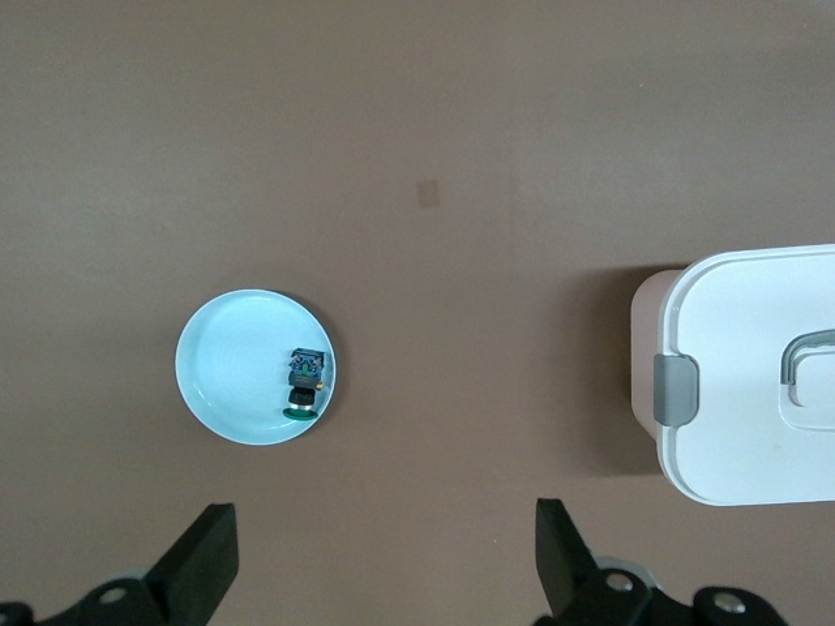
The pale blue plate has a width of 18.6 cm.
The box is at a depth of 44.3 cm.
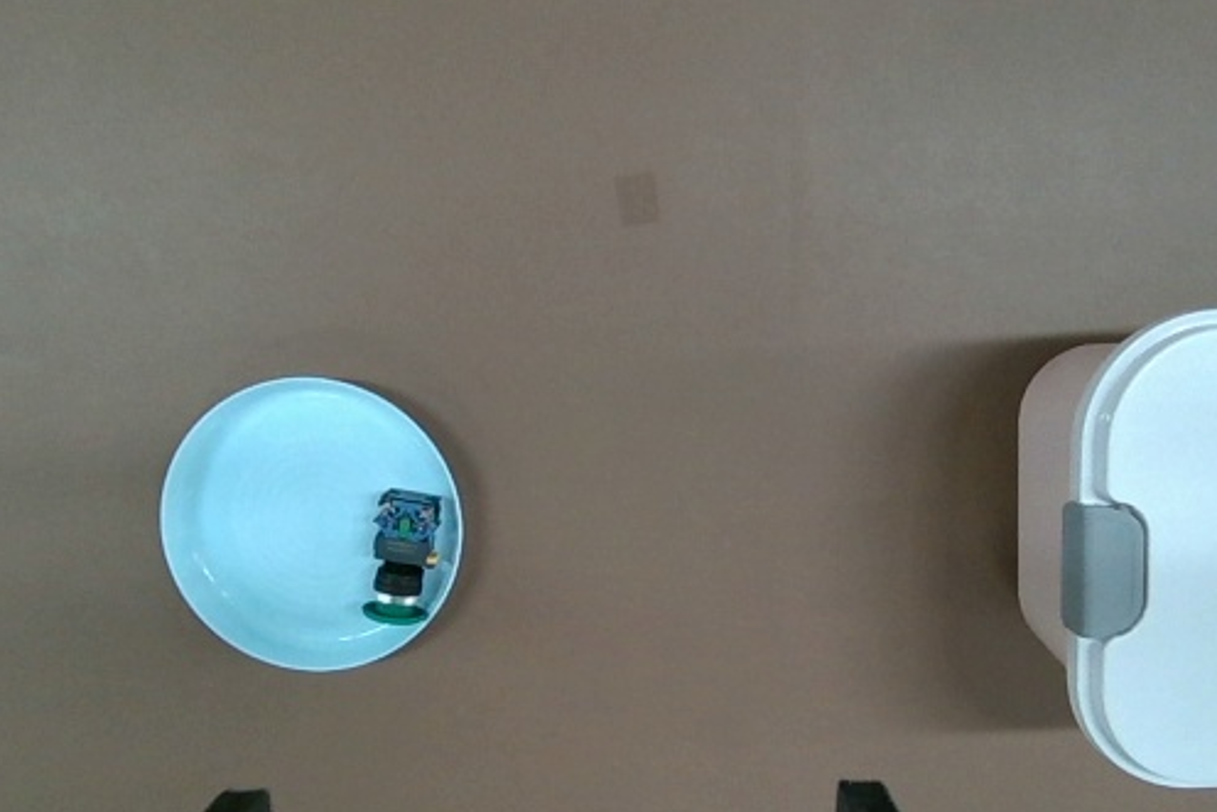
The light blue plate has a width of 18.6 cm.
The light blue plate is at a depth of 60.0 cm.
